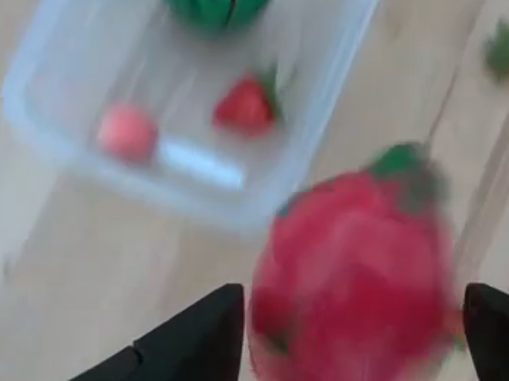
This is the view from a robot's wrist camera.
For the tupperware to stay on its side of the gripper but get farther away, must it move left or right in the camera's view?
left

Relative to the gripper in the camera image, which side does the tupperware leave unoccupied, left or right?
right

